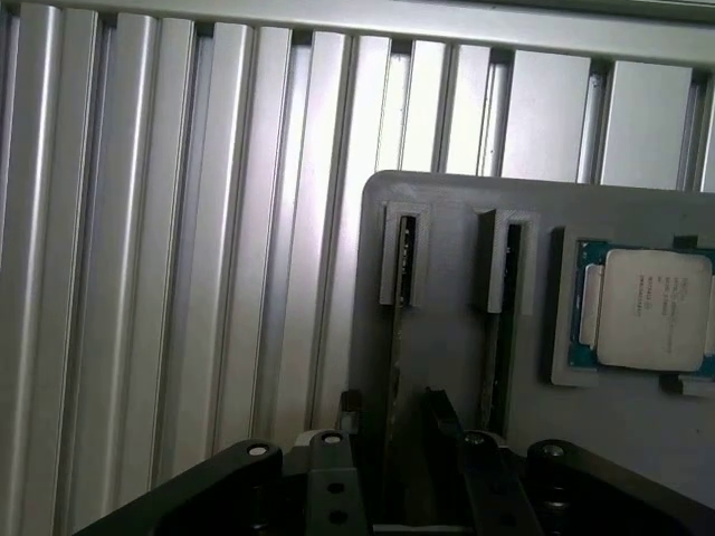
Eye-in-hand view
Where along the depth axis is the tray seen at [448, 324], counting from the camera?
About 0.17 meters from the camera.

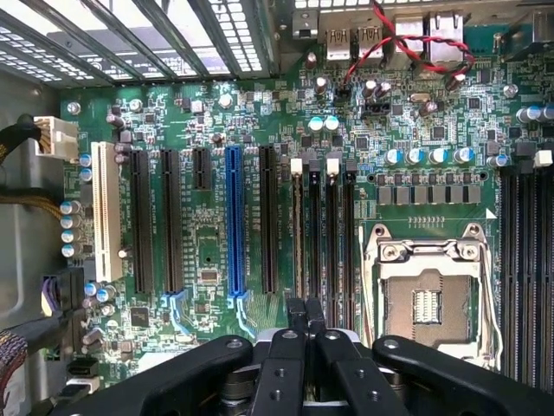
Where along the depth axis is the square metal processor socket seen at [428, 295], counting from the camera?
About 0.21 meters from the camera.

